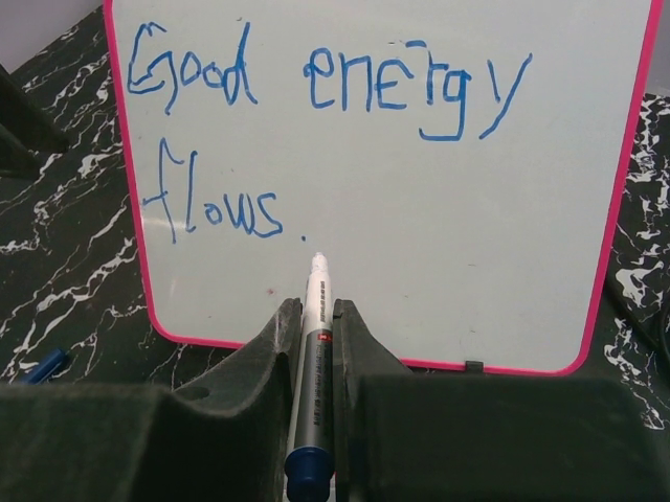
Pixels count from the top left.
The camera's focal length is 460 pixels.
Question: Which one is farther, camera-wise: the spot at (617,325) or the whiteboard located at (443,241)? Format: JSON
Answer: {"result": "spot at (617,325)"}

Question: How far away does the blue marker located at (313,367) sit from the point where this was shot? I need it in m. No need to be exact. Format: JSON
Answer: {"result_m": 0.12}

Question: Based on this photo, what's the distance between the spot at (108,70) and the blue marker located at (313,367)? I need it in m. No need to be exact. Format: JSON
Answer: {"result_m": 0.71}

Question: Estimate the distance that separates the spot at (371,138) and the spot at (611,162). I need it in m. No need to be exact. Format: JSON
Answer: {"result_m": 0.15}

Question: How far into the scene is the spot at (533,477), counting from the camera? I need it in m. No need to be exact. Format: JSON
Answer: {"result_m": 0.03}

